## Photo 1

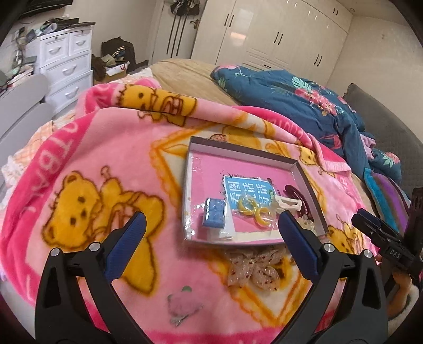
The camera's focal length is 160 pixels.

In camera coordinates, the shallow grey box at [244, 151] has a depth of 38.7 cm.
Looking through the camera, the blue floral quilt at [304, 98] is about 55.7 cm away.
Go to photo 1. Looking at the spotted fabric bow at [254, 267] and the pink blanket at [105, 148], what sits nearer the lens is the spotted fabric bow.
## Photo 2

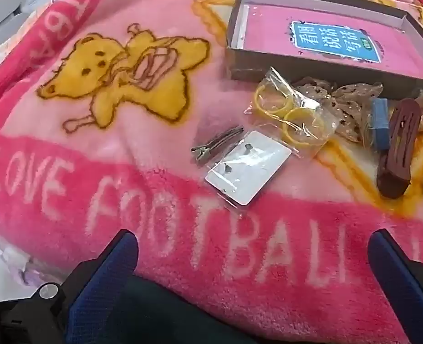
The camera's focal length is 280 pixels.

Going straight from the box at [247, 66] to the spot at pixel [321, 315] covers 24.1 cm.
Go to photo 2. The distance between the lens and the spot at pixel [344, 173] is 21.7 cm.
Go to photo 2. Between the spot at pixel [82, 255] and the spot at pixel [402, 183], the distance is 27.2 cm.
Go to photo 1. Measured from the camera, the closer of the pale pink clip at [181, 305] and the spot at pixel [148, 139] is the pale pink clip at [181, 305].
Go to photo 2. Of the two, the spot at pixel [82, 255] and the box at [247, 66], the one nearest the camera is the spot at pixel [82, 255].
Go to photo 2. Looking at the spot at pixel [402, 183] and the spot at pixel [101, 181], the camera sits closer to the spot at pixel [402, 183].
